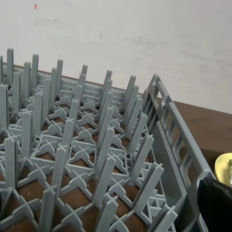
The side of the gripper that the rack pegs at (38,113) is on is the left.
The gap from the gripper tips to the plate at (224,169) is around 36.2 centimeters.
